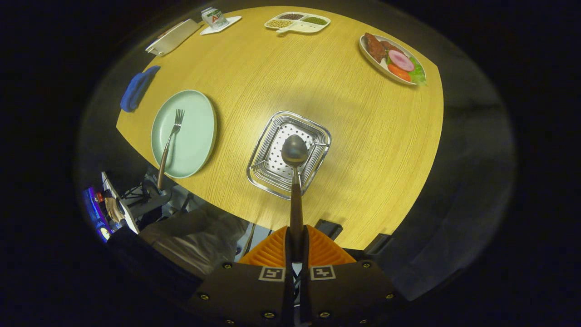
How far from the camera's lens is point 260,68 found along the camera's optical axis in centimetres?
23.8

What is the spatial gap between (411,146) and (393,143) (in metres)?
0.055

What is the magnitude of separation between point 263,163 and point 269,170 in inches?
0.76

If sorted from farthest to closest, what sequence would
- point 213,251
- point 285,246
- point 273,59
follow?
point 213,251 → point 273,59 → point 285,246

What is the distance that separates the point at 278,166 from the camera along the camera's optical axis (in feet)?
0.883

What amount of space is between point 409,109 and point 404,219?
311 millimetres

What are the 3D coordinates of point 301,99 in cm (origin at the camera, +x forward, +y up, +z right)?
(25.0, 15.0, 1.4)

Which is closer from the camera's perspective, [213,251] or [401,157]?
[401,157]

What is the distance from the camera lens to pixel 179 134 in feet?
0.847

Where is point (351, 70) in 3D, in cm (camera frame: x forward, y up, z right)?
(23.2, 24.1, 12.1)

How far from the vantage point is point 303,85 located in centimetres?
24.4

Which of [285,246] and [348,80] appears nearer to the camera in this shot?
[285,246]

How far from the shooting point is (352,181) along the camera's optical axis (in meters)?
0.271

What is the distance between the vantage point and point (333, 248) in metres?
0.097

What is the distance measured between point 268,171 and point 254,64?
26.9 cm

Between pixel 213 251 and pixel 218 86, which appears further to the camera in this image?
pixel 213 251

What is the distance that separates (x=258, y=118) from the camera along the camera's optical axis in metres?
0.259

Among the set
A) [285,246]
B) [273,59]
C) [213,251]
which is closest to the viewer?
[285,246]

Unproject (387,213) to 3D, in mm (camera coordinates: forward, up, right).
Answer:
(281, -115, 214)

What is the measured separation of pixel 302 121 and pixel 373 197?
222 millimetres

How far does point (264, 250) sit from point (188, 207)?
149.7 centimetres

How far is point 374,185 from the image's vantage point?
271 millimetres

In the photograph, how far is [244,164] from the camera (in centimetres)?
27.5
